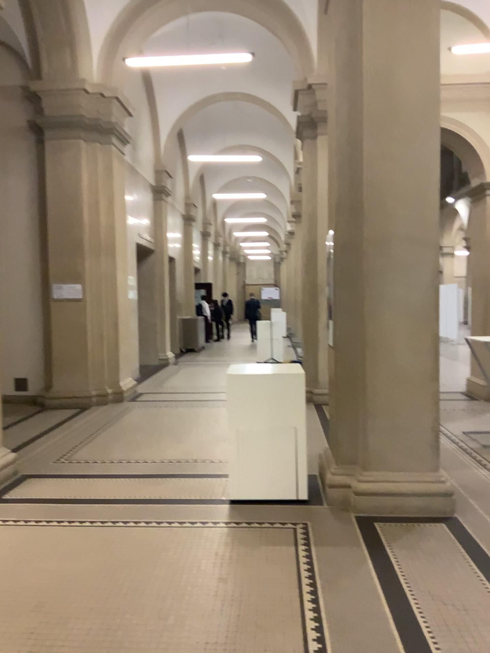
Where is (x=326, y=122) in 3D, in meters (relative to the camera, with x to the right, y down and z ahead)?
(0.63, -1.51, 4.14)

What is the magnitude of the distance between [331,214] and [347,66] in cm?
107

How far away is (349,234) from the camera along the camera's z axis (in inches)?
156

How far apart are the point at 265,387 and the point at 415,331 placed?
3.87 feet

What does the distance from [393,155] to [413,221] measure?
495 mm

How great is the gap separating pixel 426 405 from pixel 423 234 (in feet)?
4.11

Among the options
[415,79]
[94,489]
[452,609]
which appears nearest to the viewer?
[452,609]

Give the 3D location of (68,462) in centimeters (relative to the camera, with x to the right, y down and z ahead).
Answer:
(-159, 129, 491)

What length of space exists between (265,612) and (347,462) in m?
1.62

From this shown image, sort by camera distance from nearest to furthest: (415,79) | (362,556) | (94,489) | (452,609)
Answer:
(452,609) → (362,556) → (415,79) → (94,489)

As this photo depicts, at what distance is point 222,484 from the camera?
14.4 feet

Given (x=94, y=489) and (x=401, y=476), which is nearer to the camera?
(x=401, y=476)

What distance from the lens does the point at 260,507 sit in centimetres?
395

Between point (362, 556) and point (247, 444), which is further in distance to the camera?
point (247, 444)

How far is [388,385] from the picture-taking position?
3.96 m

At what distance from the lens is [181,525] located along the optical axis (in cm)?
364

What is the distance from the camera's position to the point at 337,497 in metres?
4.02

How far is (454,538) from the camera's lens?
342cm

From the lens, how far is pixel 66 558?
10.5 feet

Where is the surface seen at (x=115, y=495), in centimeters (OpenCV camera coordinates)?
(-100, 136, 418)

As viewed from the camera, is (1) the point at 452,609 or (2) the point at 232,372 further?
(2) the point at 232,372

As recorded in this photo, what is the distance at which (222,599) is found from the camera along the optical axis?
2.76 meters

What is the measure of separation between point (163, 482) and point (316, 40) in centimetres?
370
